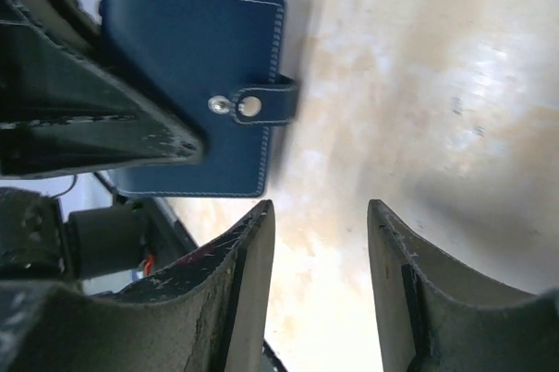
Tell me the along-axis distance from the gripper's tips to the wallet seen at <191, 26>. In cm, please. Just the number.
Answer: 6.9
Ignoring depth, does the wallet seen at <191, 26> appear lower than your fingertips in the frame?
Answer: no
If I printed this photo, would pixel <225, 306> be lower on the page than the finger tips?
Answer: yes
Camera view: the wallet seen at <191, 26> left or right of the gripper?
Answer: left
